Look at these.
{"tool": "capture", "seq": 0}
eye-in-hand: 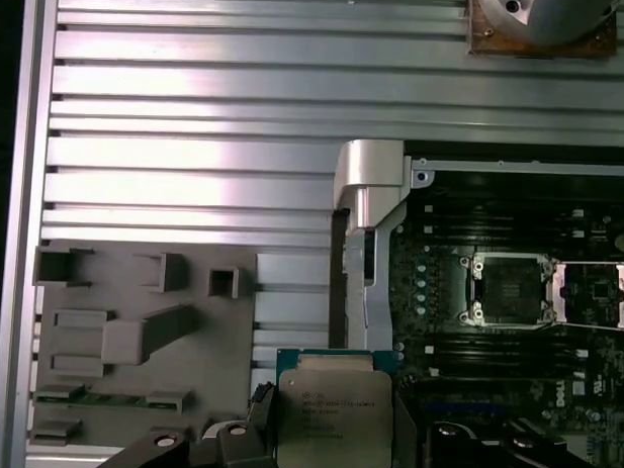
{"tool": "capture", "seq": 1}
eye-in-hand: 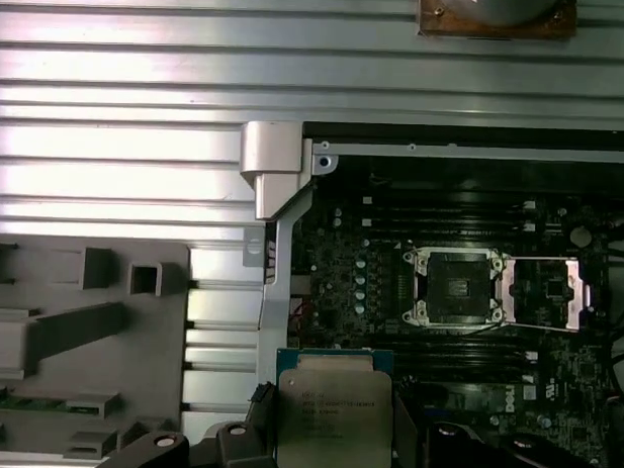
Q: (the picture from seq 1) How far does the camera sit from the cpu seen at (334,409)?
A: The camera is 147 millimetres from the cpu seen at (334,409).
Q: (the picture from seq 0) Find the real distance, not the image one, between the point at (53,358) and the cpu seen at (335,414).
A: ~370 millimetres
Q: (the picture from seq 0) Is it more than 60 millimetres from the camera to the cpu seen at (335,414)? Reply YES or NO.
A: YES
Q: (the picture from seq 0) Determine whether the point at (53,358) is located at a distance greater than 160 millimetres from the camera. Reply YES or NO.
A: YES
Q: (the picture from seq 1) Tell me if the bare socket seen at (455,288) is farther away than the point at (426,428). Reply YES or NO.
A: YES
